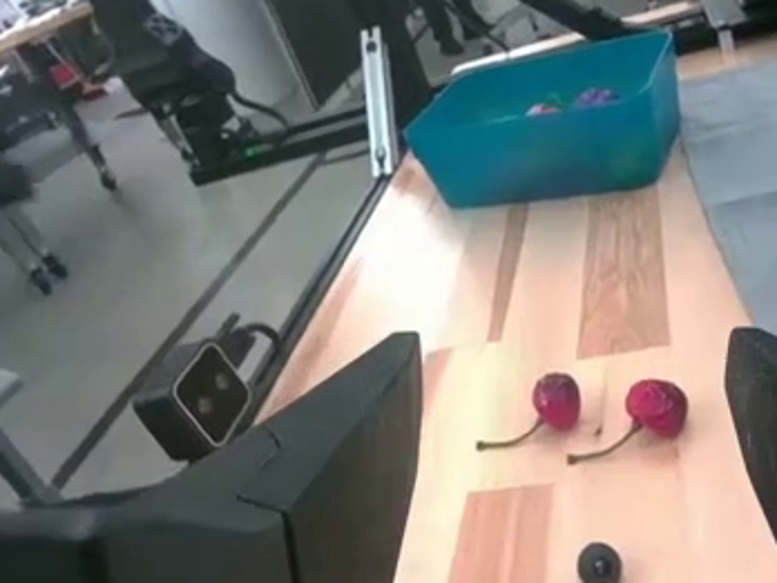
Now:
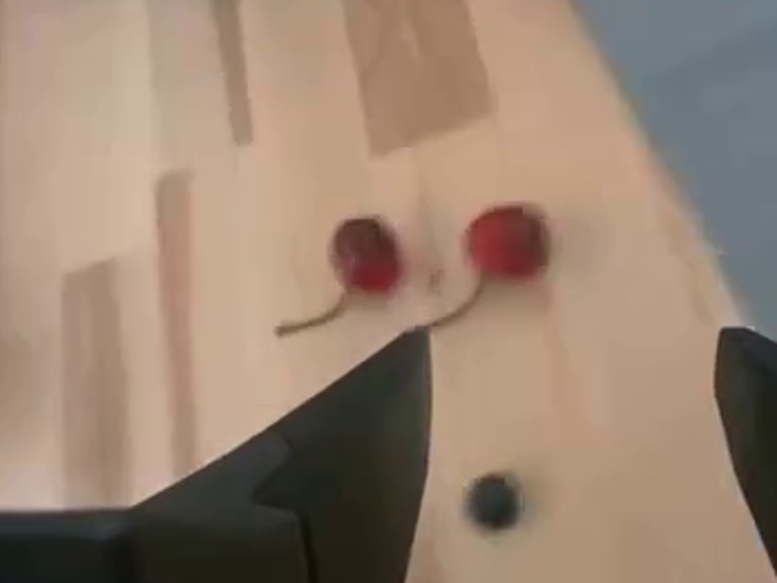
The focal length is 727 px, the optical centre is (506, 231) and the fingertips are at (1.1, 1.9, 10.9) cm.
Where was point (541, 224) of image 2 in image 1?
[682, 402]
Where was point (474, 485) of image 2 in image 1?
[584, 551]
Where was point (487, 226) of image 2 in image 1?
[640, 389]
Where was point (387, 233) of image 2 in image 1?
[573, 386]
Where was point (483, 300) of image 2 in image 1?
[630, 442]
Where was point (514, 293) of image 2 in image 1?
[654, 445]
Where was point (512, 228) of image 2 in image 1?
[657, 394]
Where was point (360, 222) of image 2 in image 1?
[555, 375]
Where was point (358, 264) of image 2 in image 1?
[546, 404]
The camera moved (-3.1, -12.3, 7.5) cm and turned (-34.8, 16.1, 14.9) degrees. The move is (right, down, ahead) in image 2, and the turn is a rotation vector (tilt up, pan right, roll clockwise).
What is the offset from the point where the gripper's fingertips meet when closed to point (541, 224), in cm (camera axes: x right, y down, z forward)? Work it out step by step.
Same point in image 1: (682, 402)
Lens distortion: small
Corrected for the turn = (682, 402) rotated by (34.8, -16.1, -14.9) degrees = (453, -79)
Disparity in y = -79 - 224 = -303 px
Pixels from centre = -79 - 231 = -310 px
Depth = (focal length * move down - pixels from centre * move ahead) / disparity = (727 * (-12.3) - (-310) * 7.5) / (-303) = (-8942.1 - (-2325)) / (-303) = -6617.1 / (-303) = 21.8 cm
Right of the camera = (x - centre x) * depth / focal length = (541 - 506) * 21.8 / 727 = 1.0 cm
Down from the camera = (y - centre y) * depth / focal length = (224 - 231) * 21.8 / 727 = -0.2 cm
Offset = (right, down, depth) - fingertips = (1.0, -0.2, 21.8) - (1.1, 1.9, 10.9) = (-0.1, -2.1, 10.9) cm
Would closing now pinch that exact spot? no
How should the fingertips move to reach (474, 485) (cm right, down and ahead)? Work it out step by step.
Same point in image 1: (584, 551)
Lens distortion: small
Corrected for the turn = (584, 551) rotated by (34.8, -16.1, -14.9) degrees = (394, 89)
Disparity in y = 89 - 485 = -396 px
Pixels from centre = 89 - 231 = -142 px
Depth = (focal length * move down - pixels from centre * move ahead) / disparity = (727 * (-12.3) - (-142) * 7.5) / (-396) = (-8942.1 - (-1065)) / (-396) = -7877.1 / (-396) = 19.9 cm
Right of the camera = (x - centre x) * depth / focal length = (474 - 506) * 19.9 / 727 = -0.9 cm
Down from the camera = (y - centre y) * depth / focal length = (485 - 231) * 19.9 / 727 = 7.0 cm
Offset = (right, down, depth) - fingertips = (-0.9, 7.0, 19.9) - (1.1, 1.9, 10.9) = (-2.0, 5.1, 9.0) cm
Would closing now pinch that exact spot? no
